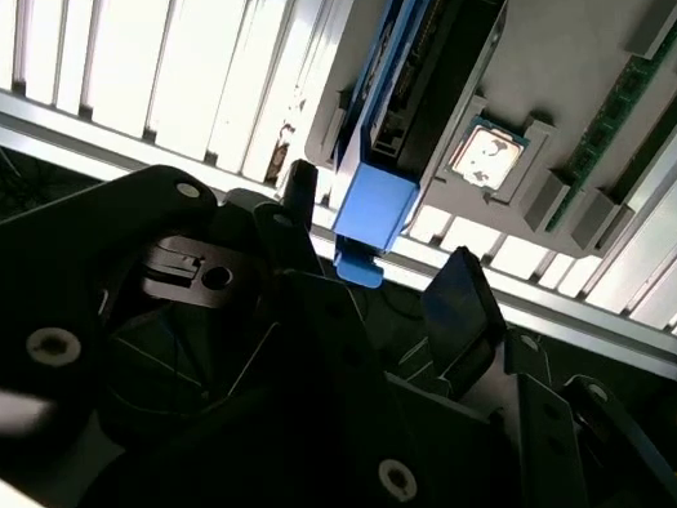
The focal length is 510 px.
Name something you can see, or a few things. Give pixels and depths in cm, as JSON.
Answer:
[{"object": "disk", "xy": [449, 38], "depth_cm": 14.8}, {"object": "tray", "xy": [539, 38], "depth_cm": 28.3}]

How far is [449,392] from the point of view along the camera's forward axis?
0.402 ft

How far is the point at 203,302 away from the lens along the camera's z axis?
0.340ft

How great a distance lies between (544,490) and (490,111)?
10.36 inches

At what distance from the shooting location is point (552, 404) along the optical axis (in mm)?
96

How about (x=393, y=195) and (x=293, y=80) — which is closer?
(x=393, y=195)

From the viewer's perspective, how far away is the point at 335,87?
0.303 m

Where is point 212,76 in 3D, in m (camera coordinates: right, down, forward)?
(-0.075, -0.106, 0.306)

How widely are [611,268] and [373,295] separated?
1032 mm

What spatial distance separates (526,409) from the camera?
0.300 feet

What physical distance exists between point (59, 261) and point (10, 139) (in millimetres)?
310

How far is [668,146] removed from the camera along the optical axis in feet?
1.041

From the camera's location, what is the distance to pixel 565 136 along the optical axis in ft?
1.016

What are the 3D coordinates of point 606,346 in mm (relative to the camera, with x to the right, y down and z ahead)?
(211, 73, 395)

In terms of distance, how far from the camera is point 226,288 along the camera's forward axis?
105 millimetres

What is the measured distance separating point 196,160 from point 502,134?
0.626 feet

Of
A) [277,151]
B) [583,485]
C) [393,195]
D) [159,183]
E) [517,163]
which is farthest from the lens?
[277,151]

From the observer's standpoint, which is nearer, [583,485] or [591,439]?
[583,485]
